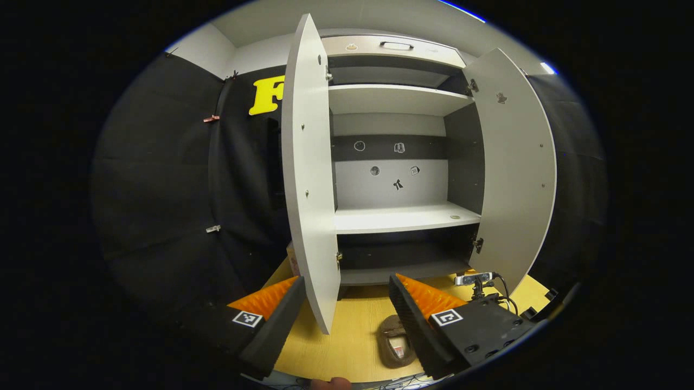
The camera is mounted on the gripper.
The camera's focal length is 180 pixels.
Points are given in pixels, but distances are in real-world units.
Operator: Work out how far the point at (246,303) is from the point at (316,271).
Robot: about 16.8 cm
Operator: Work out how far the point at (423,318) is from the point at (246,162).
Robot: about 104.8 cm
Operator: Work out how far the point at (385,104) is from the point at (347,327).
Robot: about 86.9 cm
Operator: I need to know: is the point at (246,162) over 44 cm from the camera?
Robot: yes
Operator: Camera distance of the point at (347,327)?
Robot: about 38.1 cm
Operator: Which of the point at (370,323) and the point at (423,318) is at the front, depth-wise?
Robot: the point at (423,318)
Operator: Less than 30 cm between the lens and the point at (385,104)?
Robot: no
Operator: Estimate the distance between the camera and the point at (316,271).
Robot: about 24.4 cm
